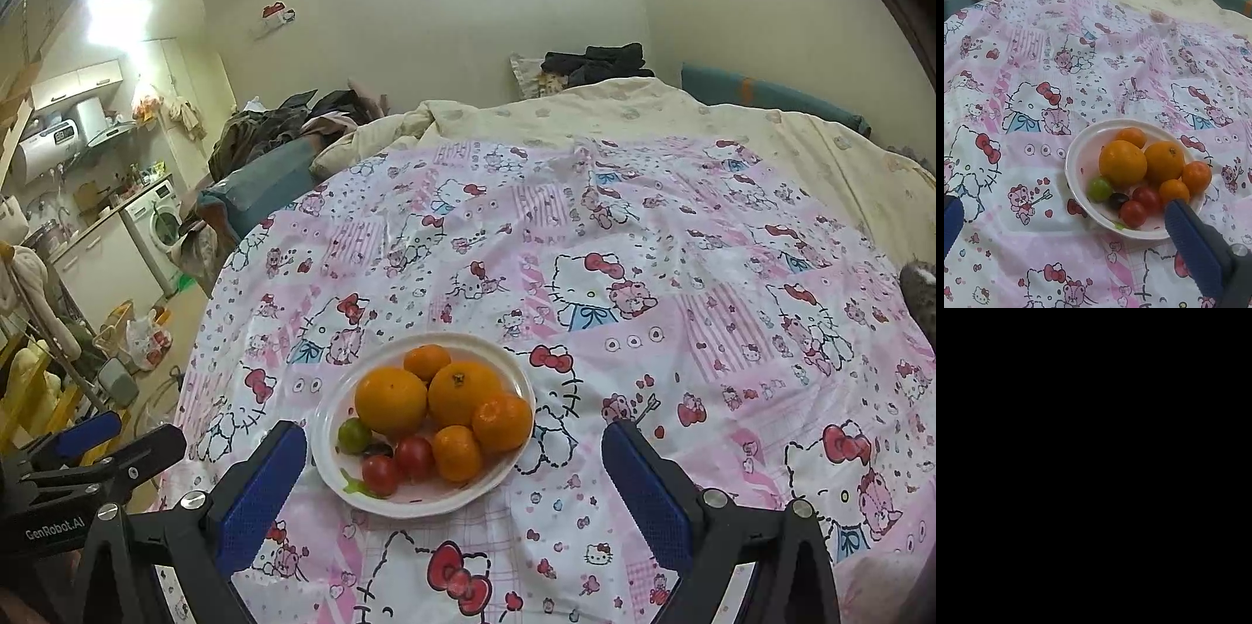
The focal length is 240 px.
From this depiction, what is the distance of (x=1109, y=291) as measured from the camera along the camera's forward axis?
0.228 m

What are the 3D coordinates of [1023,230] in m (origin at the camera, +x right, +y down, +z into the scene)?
(-0.079, 0.085, 0.243)

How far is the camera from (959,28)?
14.64 inches

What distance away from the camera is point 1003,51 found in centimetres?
43.1

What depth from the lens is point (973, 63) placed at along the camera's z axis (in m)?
0.388

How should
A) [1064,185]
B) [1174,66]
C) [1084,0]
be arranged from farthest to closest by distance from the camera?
[1084,0]
[1174,66]
[1064,185]

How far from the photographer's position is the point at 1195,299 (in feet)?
0.729

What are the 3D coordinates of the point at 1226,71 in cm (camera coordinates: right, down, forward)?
(38.6, -22.6, 59.5)

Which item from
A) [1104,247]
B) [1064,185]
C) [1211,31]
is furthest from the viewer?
[1211,31]

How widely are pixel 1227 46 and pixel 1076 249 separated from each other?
836 mm

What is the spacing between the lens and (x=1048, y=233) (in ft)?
0.820

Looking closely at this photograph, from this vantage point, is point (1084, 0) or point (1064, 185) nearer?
point (1064, 185)

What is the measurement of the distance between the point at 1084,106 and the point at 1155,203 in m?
0.197

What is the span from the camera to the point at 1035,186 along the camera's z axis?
0.921 ft

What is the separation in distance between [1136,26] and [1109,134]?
0.497 meters

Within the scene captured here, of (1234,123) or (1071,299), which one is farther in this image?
(1234,123)

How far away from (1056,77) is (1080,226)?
291 mm

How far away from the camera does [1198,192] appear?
0.298 m

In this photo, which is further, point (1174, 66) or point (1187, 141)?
point (1174, 66)

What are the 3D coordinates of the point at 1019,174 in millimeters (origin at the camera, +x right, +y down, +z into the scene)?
(-97, 26, 286)

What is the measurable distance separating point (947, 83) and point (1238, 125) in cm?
55.7

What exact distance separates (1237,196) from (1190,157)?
11.5cm

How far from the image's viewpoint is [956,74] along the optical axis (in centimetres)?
35.9
